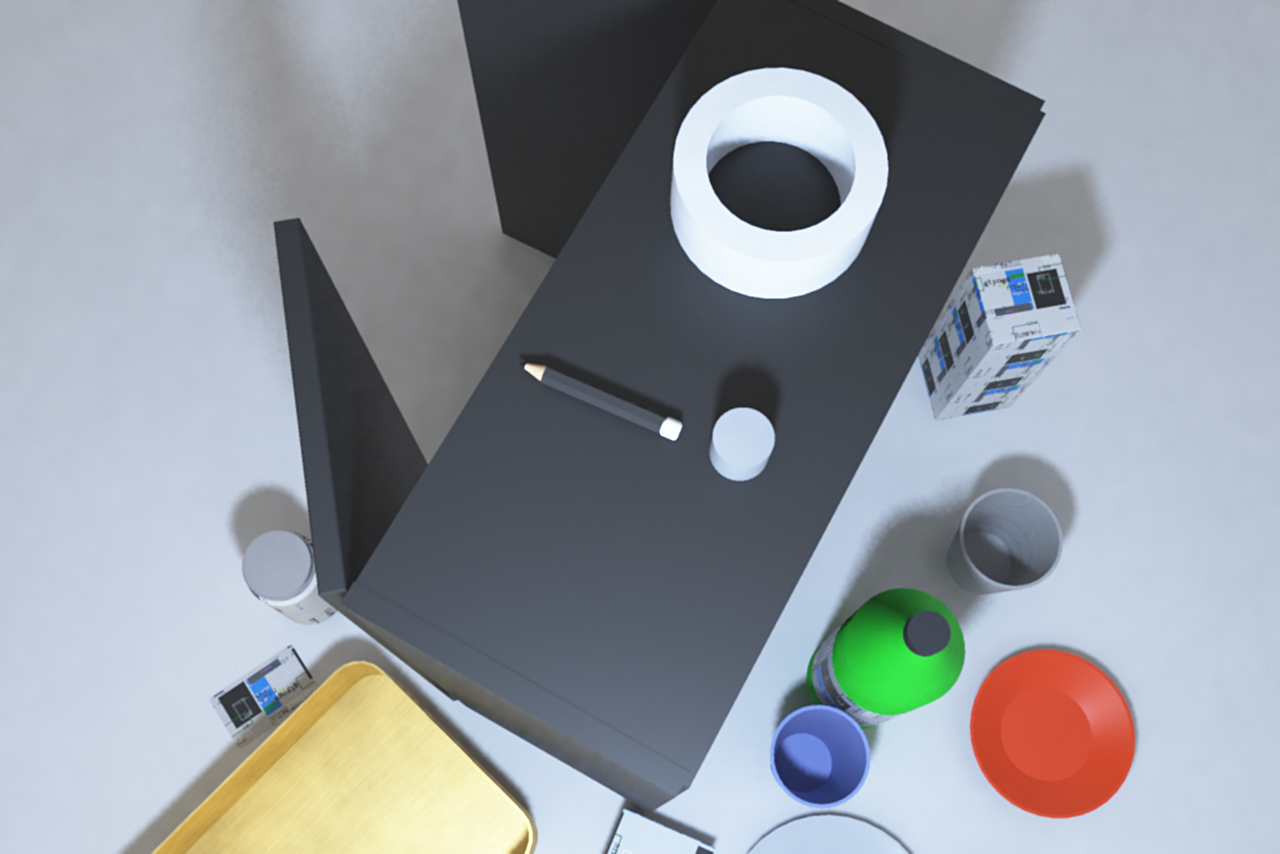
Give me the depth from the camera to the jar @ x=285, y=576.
1.130 m
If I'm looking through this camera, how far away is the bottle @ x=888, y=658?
0.985 m
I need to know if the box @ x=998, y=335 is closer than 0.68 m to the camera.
no
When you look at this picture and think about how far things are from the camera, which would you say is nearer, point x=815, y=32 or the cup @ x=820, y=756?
point x=815, y=32
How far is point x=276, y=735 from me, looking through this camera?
1.147 m
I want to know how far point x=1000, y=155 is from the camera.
0.753 m
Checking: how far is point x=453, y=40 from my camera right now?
1.426 m
